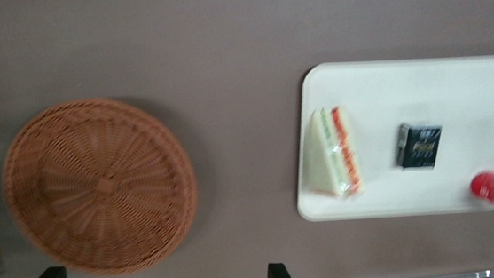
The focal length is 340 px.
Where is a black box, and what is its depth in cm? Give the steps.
Location: (418, 141)
Endpoints: (417, 167), (420, 126)
Size in pixels = sqrt((420 - 417)**2 + (167 - 126)**2) = 41 px
Actual size ~ 6.8 cm
Distance = focal length * actual size / size in pixels = 340 * 6.8 / 41 = 56.4 cm
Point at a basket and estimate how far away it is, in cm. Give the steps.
Location: (100, 184)
Endpoints: (33, 119), (168, 254)
Size in pixels = sqrt((168 - 33)**2 + (254 - 119)**2) = 191 px
Actual size ~ 28.9 cm
Distance = focal length * actual size / size in pixels = 340 * 28.9 / 191 = 51.4 cm
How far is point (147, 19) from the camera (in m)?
0.500
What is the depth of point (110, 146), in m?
0.540
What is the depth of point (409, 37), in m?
0.523
